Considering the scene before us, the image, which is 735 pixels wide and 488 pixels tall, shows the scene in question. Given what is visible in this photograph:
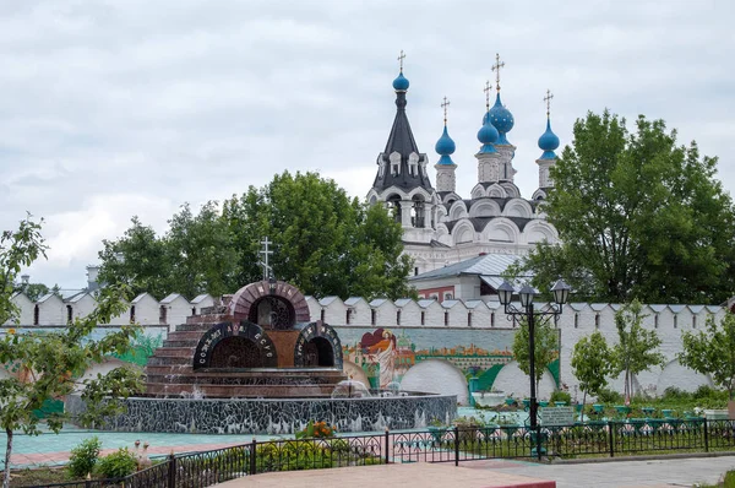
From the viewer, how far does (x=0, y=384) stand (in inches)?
387

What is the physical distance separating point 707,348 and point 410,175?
47106 millimetres

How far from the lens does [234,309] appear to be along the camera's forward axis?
19.5m

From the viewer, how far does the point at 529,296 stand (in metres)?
16.0

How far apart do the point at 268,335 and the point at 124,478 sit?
11665 millimetres

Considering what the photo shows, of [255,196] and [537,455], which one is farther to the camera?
[255,196]

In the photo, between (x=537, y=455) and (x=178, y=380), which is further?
(x=178, y=380)

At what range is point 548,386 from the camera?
88.6 ft

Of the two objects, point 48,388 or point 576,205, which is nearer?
point 48,388

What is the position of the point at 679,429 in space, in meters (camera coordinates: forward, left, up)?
(15.32, -4.99, -2.97)

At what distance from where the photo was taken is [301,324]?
20422 millimetres

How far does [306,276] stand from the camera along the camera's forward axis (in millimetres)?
36594

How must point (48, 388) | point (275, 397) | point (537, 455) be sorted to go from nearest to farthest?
point (48, 388), point (537, 455), point (275, 397)

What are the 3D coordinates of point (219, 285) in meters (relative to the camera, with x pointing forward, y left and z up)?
(34.16, 5.26, -1.46)

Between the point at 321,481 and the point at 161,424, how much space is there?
7.29 metres

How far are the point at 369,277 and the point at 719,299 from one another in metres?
12.8

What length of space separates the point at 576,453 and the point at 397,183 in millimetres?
54152

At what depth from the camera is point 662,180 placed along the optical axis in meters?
32.9

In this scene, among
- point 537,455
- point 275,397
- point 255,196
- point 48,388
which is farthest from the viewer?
point 255,196

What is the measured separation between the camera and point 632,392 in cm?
2780

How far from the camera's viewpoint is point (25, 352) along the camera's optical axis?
9.31 meters

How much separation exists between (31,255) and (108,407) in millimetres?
1752

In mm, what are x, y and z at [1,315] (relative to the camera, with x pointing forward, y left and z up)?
(9703, 3705, -726)
